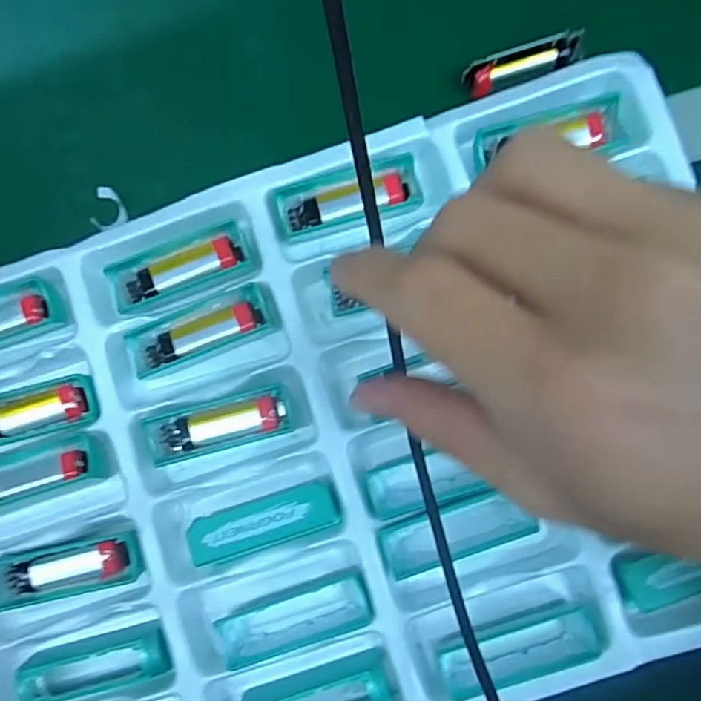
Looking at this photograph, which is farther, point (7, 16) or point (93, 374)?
point (7, 16)

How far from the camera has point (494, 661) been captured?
11.63 inches

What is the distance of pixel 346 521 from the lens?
0.305 metres

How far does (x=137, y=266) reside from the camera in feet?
1.131

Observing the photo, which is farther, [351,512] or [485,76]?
[485,76]

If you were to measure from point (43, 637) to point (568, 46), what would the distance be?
45.1 centimetres

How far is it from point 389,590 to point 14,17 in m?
0.435

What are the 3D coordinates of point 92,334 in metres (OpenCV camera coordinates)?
(-0.145, -0.006, 0.336)

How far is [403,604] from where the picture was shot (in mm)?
303

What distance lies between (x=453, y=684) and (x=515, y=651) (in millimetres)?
40

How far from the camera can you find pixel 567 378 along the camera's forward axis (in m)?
0.112

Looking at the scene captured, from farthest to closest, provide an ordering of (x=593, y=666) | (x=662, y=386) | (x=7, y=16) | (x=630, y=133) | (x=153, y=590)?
1. (x=7, y=16)
2. (x=630, y=133)
3. (x=153, y=590)
4. (x=593, y=666)
5. (x=662, y=386)

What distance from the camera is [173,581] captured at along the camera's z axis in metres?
0.308

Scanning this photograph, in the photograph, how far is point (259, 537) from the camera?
0.978ft

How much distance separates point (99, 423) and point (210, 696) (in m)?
0.163

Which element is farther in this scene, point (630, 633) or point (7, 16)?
point (7, 16)

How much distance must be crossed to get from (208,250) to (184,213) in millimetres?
26

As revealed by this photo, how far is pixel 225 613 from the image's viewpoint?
31.7 cm

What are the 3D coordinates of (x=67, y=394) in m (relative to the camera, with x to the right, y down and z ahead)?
(-0.159, 0.027, 0.332)

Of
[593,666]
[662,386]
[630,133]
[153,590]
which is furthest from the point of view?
[630,133]

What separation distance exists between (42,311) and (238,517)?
0.166m

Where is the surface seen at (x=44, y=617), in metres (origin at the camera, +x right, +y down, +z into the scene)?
(-0.176, 0.154, 0.321)

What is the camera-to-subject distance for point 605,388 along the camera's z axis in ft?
0.363
